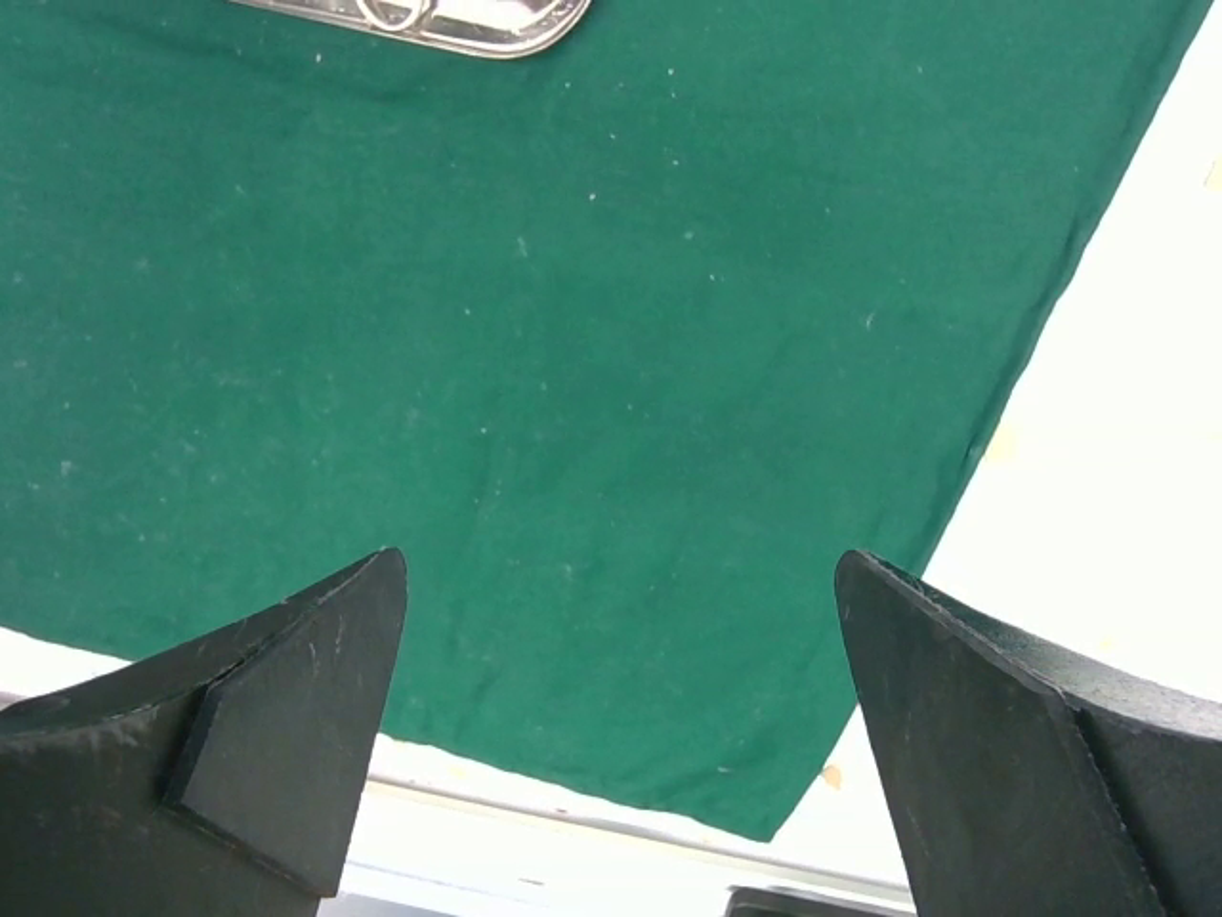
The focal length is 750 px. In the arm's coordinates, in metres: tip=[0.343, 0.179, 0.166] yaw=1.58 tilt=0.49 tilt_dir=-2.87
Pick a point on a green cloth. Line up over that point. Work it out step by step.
Green cloth: at (652, 316)
Going straight down, the gripper lands at: (676, 363)
Gap right in the picture ~ -0.010 m
Gap up in the picture ~ 0.017 m
Picture right, in the arm's axes = (cos(yaw), sin(yaw)) = (cos(1.58), sin(1.58)) = (-0.009, 1.000)
Picture up, in the arm's axes = (-sin(yaw), cos(yaw)) = (-1.000, -0.009)
Move = gap right * picture right + gap up * picture up = -0.010 * (-0.009, 1.000) + 0.017 * (-1.000, -0.009) = (-0.017, -0.010) m
Target = tip + move = (0.343, 0.179) + (-0.017, -0.010) = (0.326, 0.169) m
Length of the move = sqrt((-0.017)**2 + (-0.010)**2) = 0.01972 m
Lined up already (within 0.02 m)? 0.01972 < 0.02, so yes
